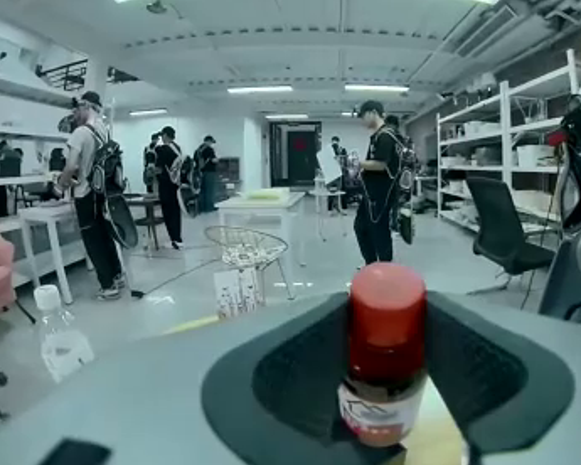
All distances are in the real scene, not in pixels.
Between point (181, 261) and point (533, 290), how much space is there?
3.611 m

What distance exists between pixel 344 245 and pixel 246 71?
11.840ft

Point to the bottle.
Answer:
(384,356)

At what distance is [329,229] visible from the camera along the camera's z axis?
4219mm

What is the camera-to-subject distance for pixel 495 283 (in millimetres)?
1773

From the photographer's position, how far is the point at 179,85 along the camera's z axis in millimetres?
4812

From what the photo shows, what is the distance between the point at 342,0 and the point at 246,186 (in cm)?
368.8

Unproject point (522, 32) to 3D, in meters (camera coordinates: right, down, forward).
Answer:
(2.440, -2.199, 1.435)

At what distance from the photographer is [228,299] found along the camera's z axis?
59.1 centimetres

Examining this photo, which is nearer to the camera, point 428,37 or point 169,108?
point 428,37

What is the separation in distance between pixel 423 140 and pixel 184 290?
4388 millimetres

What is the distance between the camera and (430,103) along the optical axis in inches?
149.16

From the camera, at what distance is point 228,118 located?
4848 millimetres

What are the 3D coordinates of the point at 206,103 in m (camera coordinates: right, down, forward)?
(-1.809, -2.427, 4.860)

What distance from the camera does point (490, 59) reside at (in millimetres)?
2306

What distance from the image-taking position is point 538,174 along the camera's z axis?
1988mm

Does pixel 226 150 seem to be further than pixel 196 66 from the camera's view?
Yes

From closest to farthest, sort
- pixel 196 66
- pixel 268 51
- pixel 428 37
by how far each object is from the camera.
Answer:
pixel 428 37 → pixel 268 51 → pixel 196 66
